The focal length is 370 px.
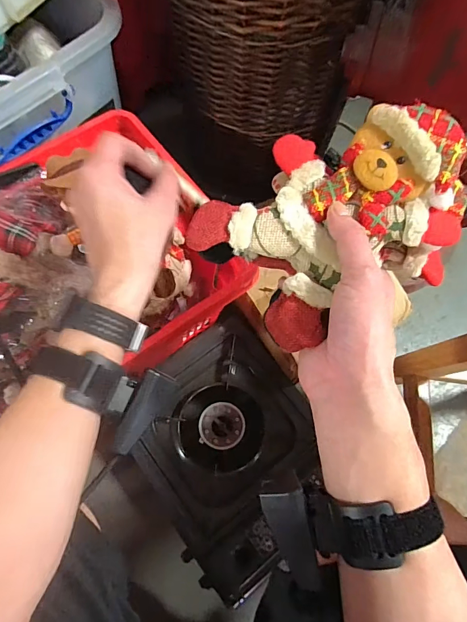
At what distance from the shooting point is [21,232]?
1.484 feet

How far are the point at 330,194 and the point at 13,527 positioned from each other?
0.289m

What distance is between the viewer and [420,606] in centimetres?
19.7

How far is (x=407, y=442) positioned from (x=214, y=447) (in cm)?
36.9

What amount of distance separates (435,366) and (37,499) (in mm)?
410

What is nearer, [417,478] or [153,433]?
[417,478]

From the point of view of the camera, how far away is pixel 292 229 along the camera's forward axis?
265 millimetres

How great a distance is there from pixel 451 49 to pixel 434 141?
0.784 ft

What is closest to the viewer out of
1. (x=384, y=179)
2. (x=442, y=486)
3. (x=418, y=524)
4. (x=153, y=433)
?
(x=418, y=524)

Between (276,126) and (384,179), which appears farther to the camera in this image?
(276,126)

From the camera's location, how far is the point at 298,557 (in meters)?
0.238

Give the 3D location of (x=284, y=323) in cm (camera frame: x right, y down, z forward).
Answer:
(3.6, 0.9, 26.4)

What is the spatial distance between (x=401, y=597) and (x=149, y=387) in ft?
0.689

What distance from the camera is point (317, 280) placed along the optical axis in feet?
0.861

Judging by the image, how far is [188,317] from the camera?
1.410 ft

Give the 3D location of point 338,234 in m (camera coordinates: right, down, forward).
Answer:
(0.070, -0.050, 0.252)

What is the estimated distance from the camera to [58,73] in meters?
0.466

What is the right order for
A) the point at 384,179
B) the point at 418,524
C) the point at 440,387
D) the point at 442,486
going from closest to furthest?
the point at 418,524 → the point at 384,179 → the point at 442,486 → the point at 440,387

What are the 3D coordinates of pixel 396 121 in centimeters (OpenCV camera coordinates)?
(10.9, -12.5, 25.7)

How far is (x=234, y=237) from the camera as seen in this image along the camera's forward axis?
265 mm

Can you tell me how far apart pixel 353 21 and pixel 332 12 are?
3.3 cm

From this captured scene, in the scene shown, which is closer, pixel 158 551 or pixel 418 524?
pixel 418 524

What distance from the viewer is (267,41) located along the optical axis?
1.657 ft
